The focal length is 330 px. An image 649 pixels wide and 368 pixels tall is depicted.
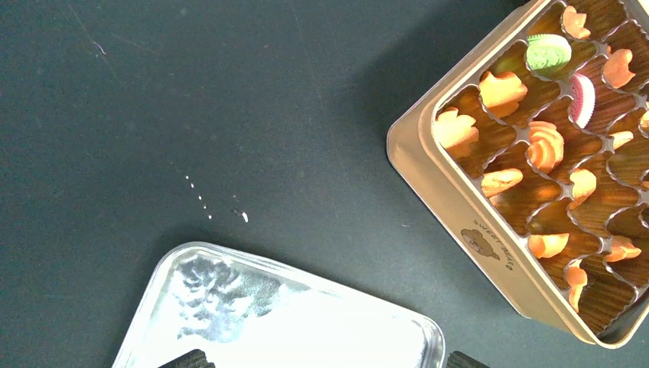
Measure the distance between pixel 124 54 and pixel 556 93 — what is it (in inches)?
10.01

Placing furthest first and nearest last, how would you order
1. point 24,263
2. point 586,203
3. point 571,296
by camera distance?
point 586,203 > point 571,296 > point 24,263

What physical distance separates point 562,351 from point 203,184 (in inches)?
11.28

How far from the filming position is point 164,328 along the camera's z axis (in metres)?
0.185

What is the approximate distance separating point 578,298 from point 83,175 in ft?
0.977

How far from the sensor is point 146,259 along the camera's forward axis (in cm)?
18.6

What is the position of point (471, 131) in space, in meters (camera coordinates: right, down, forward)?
(0.088, -0.034, 0.204)

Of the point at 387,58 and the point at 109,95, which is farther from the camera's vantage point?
the point at 387,58

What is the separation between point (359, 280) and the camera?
0.215 meters

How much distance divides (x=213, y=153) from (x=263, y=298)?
0.091 m

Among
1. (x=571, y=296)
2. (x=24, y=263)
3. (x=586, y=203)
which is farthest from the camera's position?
(x=586, y=203)

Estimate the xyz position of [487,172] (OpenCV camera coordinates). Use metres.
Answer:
(0.094, -0.008, 0.196)

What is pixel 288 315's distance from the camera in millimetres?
200

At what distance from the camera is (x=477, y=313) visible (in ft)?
0.767

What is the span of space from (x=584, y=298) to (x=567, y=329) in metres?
0.034

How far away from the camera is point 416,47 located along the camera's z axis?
0.235 meters

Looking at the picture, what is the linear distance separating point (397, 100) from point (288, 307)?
0.501 feet

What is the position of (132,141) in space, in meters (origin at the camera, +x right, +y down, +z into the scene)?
(-0.111, -0.026, 0.188)

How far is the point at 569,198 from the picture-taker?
0.189m

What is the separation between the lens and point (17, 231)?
17.3cm

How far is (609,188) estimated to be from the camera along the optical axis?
0.693 ft

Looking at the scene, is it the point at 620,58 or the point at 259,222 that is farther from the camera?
the point at 620,58
